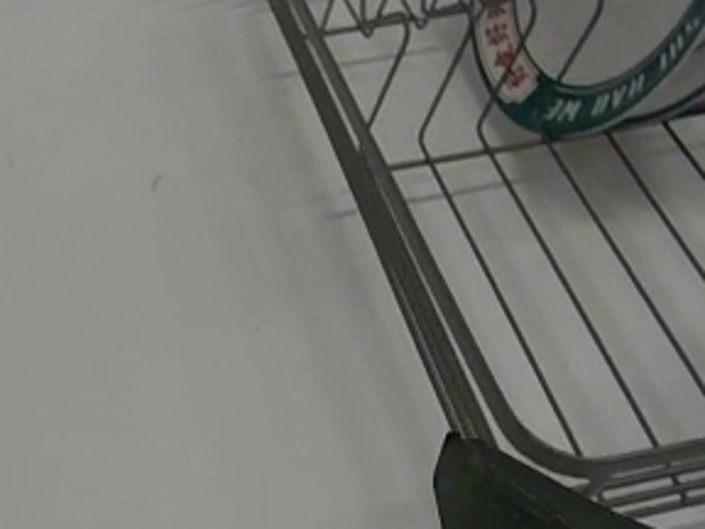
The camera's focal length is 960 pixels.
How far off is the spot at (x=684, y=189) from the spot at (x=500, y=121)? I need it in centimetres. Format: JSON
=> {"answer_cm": 9.5}
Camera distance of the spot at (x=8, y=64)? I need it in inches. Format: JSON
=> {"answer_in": 21.2}
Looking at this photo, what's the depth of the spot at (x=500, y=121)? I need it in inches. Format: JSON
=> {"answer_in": 20.8}
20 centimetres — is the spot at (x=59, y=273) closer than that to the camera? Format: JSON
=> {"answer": false}
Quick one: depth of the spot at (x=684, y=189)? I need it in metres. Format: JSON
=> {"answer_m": 0.503}
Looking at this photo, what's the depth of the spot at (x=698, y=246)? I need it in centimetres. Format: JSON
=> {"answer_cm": 47.9}
